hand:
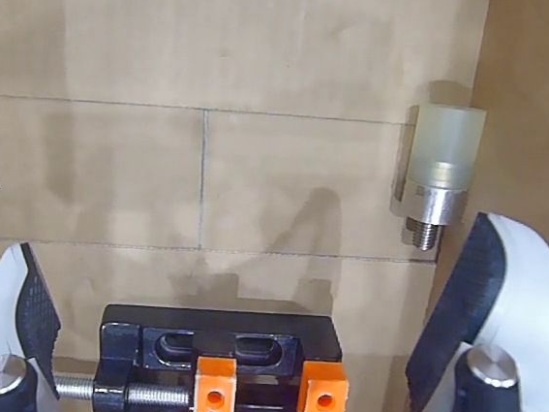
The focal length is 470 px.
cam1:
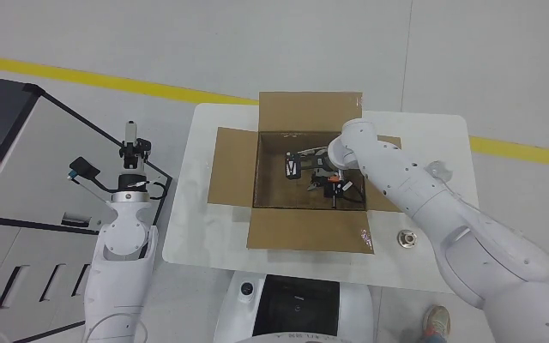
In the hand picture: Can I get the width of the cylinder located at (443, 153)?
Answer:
Side to side, the width of the cylinder located at (443, 153) is about 2.4 centimetres.
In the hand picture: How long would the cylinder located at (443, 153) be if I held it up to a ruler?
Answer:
The physical length of the cylinder located at (443, 153) comes to roughly 6.0 centimetres.
